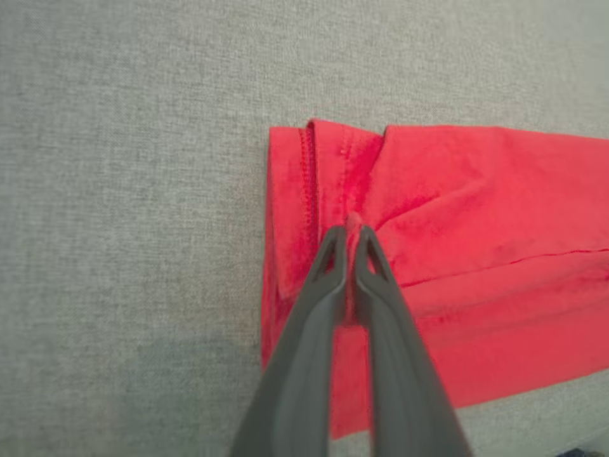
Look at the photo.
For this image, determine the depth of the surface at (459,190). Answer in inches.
5.6 in
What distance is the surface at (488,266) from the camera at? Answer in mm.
141 mm
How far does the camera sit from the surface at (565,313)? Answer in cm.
15.6 cm
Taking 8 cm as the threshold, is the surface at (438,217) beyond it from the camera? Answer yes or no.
Yes
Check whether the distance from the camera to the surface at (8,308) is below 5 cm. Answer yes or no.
No
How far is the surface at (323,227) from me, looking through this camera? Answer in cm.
12.4 cm
